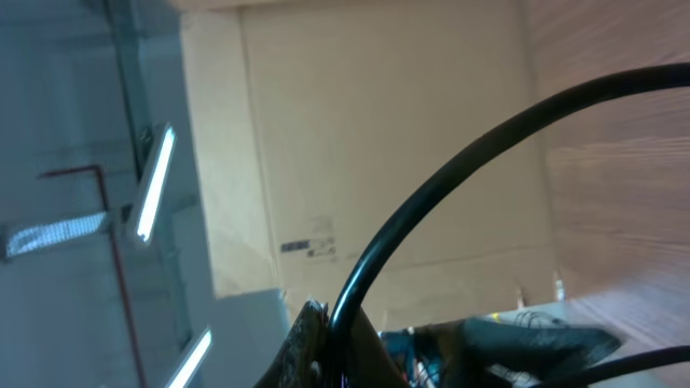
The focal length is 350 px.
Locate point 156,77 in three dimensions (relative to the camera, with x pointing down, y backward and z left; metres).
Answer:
(-1.152, -3.477, 1.851)

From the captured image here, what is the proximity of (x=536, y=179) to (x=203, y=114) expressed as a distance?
2.666 ft

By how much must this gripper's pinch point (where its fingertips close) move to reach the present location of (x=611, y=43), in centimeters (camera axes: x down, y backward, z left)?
(-28.9, -49.7, -46.2)

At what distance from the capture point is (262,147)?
84.0 cm

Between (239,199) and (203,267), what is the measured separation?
314.4 cm

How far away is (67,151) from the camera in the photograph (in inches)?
126.58

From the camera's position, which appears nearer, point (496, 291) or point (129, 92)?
point (496, 291)

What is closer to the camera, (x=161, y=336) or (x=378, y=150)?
(x=378, y=150)

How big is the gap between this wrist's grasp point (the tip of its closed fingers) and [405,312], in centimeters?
82.4

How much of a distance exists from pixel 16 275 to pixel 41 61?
73.73 inches

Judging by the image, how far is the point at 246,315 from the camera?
12.123ft

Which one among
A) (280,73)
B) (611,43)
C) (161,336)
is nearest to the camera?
(611,43)

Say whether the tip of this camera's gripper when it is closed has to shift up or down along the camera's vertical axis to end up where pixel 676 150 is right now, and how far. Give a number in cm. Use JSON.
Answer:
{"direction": "up", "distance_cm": 9.7}

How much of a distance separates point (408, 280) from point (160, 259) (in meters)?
3.352

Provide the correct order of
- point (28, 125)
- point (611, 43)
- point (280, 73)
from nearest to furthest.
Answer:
point (611, 43)
point (280, 73)
point (28, 125)

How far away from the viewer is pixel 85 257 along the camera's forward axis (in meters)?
3.387

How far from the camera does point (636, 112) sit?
56.6 cm

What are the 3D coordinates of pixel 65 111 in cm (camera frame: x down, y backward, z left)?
(-74.4, -319.7, 255.4)

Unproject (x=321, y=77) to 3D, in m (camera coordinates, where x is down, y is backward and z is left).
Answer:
(-0.274, -0.833, 0.048)

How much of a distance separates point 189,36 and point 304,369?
921 millimetres

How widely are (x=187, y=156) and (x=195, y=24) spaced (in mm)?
3022

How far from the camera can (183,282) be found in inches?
143.54

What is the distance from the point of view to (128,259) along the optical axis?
11.408 feet

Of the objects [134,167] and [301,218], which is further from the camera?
[134,167]

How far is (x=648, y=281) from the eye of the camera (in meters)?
0.593

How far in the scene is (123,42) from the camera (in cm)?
332.5

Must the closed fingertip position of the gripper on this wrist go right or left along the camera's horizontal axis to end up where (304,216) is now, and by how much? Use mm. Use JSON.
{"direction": "left", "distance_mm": 91}
